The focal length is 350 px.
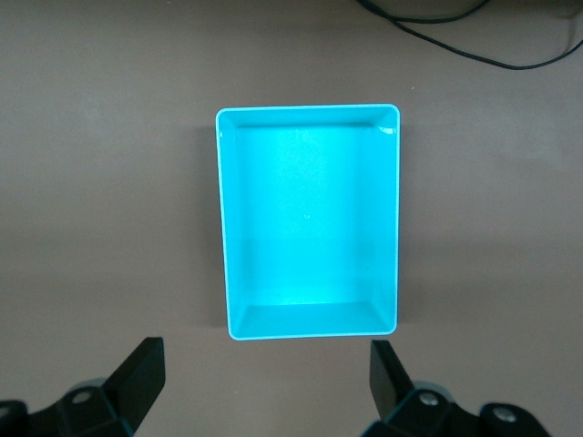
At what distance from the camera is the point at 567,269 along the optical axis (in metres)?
0.589

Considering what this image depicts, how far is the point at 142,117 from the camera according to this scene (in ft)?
1.771

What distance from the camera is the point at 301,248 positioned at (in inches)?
22.52

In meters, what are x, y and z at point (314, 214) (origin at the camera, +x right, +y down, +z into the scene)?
(0.034, -0.009, 0.564)

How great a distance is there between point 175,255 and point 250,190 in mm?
163

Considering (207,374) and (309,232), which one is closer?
(309,232)

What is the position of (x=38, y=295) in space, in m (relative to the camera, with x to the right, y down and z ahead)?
(-0.422, 0.125, 0.578)

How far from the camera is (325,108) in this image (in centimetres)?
44.4

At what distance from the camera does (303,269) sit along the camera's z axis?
57.7cm

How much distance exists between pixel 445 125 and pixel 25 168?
664 millimetres

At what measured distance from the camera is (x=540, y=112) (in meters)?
0.550

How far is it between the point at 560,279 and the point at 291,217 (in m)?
0.468

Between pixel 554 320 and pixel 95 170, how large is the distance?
0.803 m

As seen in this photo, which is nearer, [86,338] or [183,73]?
[183,73]

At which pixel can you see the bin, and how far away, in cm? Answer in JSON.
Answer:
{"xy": [308, 223], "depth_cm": 56.6}

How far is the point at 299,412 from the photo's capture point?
2.032ft

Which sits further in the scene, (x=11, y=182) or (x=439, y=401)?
(x=11, y=182)

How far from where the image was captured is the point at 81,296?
0.580 metres
